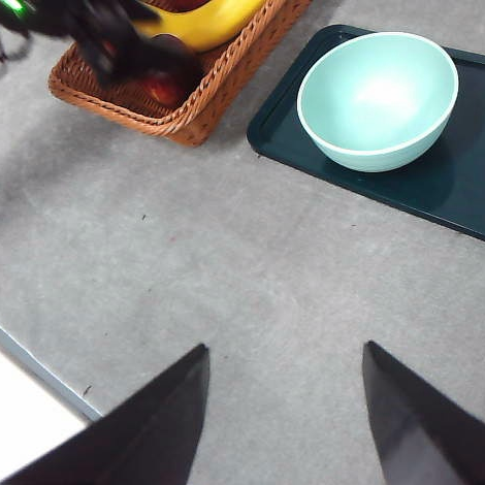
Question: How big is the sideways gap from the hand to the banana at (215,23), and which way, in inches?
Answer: Roughly 2.7 inches left.

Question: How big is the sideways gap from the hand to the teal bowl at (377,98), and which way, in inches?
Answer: Roughly 3.2 inches right.

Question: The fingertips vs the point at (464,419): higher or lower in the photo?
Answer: The fingertips are higher in the photo.

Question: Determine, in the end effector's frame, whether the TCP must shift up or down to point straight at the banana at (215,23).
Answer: It's up.

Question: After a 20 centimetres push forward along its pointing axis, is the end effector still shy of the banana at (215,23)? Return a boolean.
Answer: True

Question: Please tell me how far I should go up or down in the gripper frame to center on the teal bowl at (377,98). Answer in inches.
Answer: It's 1.8 inches up in the gripper's frame.

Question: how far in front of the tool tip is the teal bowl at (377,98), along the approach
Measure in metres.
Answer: Looks like 0.321 metres.

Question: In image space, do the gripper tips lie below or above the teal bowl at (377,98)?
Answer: In the picture, the gripper tips are below the teal bowl at (377,98).

